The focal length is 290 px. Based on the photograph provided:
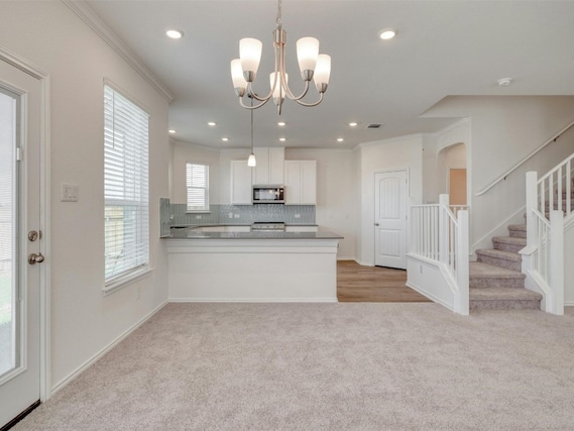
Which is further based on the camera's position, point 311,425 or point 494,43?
point 494,43

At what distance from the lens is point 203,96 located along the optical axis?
12.0 ft

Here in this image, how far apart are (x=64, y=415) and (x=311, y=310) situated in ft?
7.94

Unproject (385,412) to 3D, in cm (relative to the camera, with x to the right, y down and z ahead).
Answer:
(57, 114, 171)

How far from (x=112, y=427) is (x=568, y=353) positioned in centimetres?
335

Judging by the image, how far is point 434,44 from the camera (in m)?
2.62

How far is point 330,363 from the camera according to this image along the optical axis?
88.2 inches

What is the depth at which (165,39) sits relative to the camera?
8.01ft

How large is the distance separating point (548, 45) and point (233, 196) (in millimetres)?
5315

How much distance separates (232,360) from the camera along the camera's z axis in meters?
2.25

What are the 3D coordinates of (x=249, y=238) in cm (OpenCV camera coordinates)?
(-48, 30, 370)

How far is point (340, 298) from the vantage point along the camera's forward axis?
13.1 feet

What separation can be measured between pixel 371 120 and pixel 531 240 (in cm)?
272

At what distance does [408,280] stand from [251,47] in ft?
14.0

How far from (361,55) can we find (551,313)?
354 centimetres

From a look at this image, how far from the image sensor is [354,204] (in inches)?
277

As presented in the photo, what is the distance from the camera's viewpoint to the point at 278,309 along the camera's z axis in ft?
11.4

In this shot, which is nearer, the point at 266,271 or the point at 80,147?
the point at 80,147

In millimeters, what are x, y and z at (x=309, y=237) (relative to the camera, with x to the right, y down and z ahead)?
(276, 284, 3723)

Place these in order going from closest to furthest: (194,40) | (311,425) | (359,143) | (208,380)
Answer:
(311,425)
(208,380)
(194,40)
(359,143)

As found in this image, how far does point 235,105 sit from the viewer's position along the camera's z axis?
4003mm

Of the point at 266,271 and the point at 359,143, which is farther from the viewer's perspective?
the point at 359,143

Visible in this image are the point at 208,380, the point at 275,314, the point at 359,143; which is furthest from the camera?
the point at 359,143
